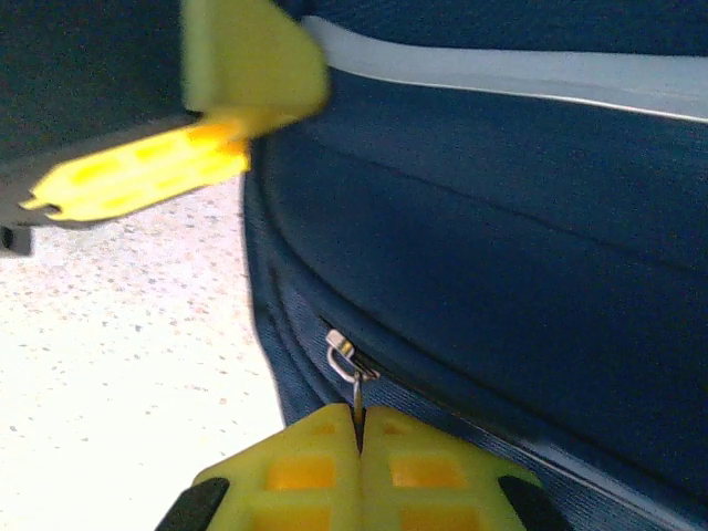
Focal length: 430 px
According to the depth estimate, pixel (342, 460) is 3 in from the camera.
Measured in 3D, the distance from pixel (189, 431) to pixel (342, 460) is 7 in.
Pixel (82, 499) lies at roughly 10 in from the camera.
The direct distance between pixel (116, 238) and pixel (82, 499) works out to 6 in.
